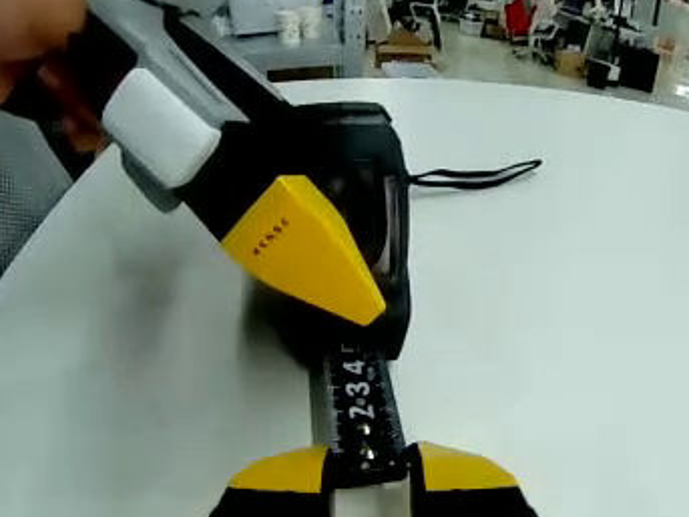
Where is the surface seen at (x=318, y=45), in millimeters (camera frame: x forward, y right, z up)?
(930, -70, 510)

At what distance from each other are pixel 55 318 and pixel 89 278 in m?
0.034

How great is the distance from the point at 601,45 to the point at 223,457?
512.3 cm

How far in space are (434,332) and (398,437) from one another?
0.225ft

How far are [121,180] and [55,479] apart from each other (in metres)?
0.245

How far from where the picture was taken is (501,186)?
29.2 cm

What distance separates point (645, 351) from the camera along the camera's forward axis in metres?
0.166

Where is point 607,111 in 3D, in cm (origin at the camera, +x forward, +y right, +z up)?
(47.5, 35.7, 20.0)

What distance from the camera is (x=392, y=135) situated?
0.144 m

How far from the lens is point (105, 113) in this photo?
93 millimetres

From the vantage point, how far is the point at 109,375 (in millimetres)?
163

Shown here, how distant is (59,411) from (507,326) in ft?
0.675

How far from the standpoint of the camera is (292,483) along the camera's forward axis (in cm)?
8.5

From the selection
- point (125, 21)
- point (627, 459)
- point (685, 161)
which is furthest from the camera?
point (685, 161)

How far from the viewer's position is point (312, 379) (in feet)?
0.544

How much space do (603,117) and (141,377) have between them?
55.4 centimetres

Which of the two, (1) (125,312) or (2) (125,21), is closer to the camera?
(2) (125,21)

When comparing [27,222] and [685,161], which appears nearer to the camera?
[27,222]

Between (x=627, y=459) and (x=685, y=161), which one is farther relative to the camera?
(x=685, y=161)

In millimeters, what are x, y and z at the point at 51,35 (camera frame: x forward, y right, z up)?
(98, -96, 69)

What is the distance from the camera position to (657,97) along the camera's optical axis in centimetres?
348.4

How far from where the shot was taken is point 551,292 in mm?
202

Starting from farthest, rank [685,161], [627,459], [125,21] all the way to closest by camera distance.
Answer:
1. [685,161]
2. [627,459]
3. [125,21]
